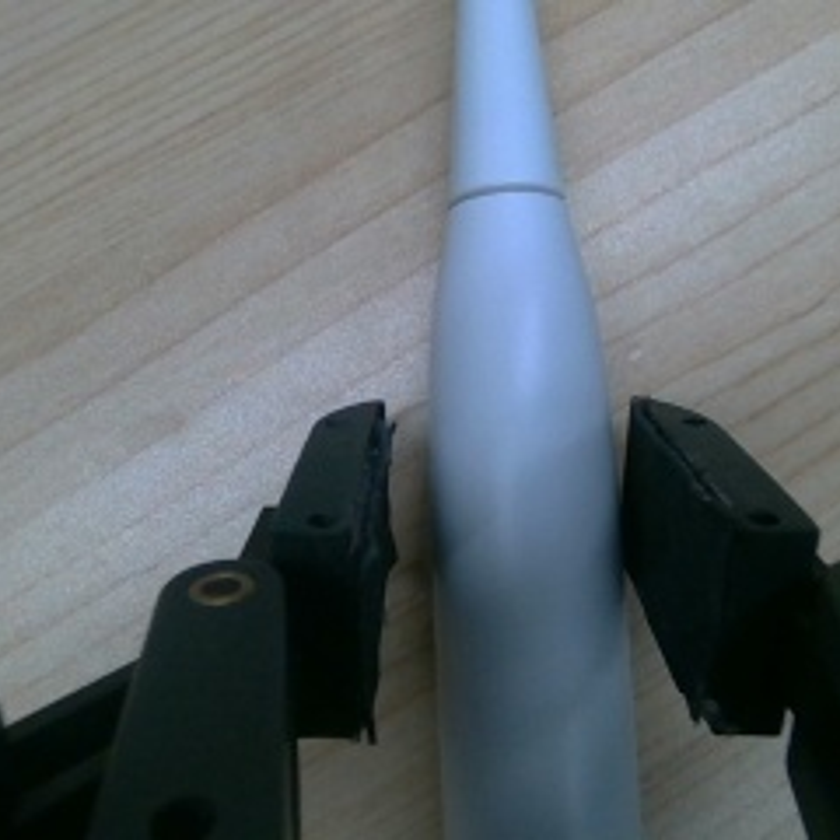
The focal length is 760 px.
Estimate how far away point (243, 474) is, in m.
0.113
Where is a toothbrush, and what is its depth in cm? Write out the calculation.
Position in the image: (533, 635)
Opposite edges: (432, 424), (607, 417)
Size in the image = sqrt((607 - 432)^2 + (424 - 417)^2) = 175 px
Physical size ≈ 2.2 cm
Depth = focal length * physical size / size in the image = 760 * 2.2 / 175 = 9.6 cm
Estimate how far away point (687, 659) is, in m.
0.077
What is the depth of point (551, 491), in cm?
9.2
